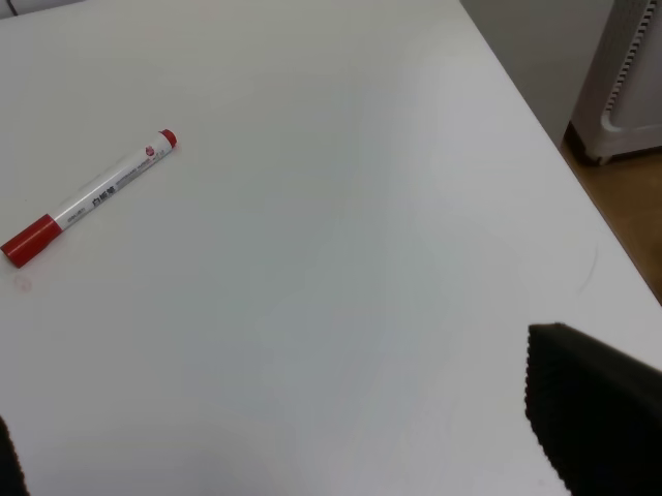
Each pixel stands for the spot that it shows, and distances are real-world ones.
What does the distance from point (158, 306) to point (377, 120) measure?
0.230 meters

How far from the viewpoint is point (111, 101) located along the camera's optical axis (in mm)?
529

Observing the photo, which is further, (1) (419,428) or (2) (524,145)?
(2) (524,145)

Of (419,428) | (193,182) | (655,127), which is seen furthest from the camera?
(655,127)

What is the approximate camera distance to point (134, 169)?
18.55 inches

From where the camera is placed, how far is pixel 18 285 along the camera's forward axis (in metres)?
0.417

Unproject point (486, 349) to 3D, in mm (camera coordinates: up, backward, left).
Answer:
(-58, -374, -94)

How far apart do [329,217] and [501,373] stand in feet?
0.523

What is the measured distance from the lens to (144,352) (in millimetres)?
383

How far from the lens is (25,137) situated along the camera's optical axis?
1.644 feet

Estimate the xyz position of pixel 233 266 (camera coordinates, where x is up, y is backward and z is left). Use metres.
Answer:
(-0.009, -0.422, 0.065)

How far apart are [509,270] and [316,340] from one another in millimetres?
135

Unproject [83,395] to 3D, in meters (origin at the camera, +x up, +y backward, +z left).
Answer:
(-0.084, -0.368, 0.144)

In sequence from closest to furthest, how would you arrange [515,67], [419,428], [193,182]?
[419,428], [193,182], [515,67]

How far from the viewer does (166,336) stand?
39.0cm

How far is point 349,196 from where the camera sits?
0.456m

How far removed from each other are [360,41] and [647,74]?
854mm

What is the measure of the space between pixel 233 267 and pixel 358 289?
0.087 meters

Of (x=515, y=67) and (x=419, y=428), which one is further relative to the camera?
(x=515, y=67)

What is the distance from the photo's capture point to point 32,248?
0.429 meters

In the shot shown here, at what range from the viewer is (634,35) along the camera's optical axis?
1.127 meters

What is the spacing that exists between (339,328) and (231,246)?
0.330ft
